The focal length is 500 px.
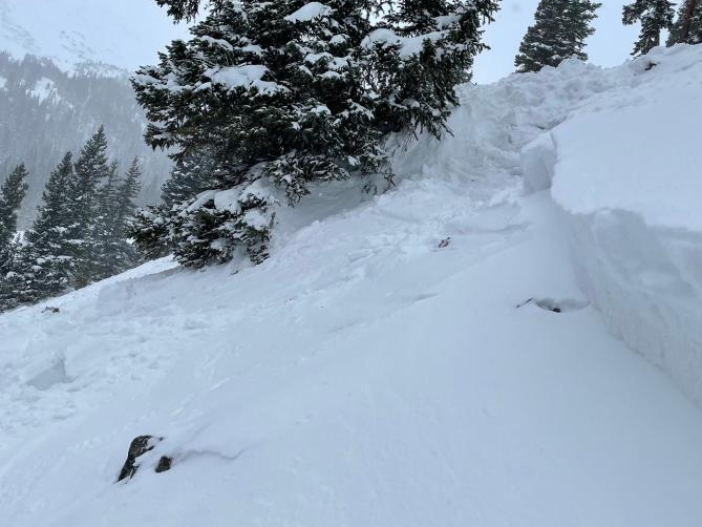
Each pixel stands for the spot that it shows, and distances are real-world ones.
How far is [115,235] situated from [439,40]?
37.8m

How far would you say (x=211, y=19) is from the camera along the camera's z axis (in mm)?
10878

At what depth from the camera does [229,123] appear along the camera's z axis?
10.3 meters

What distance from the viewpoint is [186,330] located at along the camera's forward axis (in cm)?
754

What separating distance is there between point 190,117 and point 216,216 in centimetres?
204

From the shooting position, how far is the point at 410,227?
30.4 ft

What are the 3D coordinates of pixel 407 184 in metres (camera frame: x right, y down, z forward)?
(1.27, -1.77, 11.01)

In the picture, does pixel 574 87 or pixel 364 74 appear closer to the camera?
pixel 364 74

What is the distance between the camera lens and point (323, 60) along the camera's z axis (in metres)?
9.24

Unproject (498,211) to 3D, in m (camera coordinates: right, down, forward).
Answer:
(2.52, -0.89, 8.37)

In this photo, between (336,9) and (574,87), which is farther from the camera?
(574,87)

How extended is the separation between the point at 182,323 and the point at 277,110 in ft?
13.3

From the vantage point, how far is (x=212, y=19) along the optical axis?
10846mm

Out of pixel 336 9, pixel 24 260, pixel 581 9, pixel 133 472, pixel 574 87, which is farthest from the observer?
pixel 24 260

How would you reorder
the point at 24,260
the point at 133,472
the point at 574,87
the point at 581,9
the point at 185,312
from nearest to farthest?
the point at 133,472, the point at 185,312, the point at 574,87, the point at 581,9, the point at 24,260

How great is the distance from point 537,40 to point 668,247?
2721cm

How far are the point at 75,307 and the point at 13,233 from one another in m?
30.6

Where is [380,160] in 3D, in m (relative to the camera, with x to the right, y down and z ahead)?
(0.65, -2.25, 10.73)

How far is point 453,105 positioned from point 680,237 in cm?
966

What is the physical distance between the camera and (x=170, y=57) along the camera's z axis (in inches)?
403

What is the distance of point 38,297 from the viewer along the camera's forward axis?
102ft

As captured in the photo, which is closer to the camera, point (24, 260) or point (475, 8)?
point (475, 8)

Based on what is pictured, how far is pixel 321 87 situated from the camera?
9677 millimetres
